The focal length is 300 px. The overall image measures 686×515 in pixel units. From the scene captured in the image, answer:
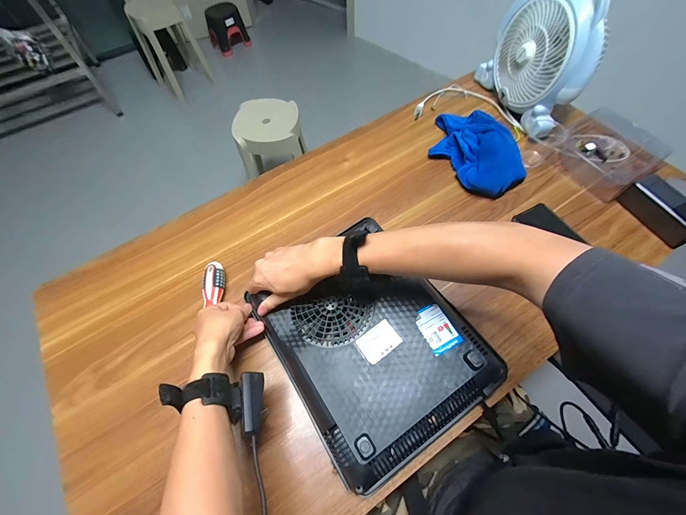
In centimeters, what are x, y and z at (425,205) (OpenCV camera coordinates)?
(16.6, -10.5, 60.7)

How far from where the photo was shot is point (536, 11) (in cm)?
62.1

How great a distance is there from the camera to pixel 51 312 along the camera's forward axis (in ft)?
1.72

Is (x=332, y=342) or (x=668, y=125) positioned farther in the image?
(x=668, y=125)

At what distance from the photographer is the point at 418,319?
1.431ft

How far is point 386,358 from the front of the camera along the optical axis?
0.42 meters

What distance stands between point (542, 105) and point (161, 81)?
2.32m

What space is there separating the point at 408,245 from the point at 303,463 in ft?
1.09

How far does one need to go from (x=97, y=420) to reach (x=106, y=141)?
2.20 m

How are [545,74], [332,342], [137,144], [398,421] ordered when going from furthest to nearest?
1. [137,144]
2. [545,74]
3. [332,342]
4. [398,421]

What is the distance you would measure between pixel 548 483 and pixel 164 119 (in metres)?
2.52

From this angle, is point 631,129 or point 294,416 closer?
point 294,416

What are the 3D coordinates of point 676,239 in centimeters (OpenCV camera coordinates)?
(58.2, -3.1, 52.9)

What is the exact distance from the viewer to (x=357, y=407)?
0.39 m

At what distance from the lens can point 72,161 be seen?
1.95 meters

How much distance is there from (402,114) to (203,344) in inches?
27.32

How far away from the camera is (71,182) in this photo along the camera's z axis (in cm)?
197.6

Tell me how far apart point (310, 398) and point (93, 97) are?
7.772ft

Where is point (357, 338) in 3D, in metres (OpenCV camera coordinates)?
(0.020, 0.117, 0.437)

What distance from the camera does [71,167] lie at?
6.413ft

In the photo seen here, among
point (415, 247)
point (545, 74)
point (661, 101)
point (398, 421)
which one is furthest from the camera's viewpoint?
point (545, 74)

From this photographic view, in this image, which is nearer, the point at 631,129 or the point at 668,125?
the point at 668,125

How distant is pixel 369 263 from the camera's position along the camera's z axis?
1.195 ft
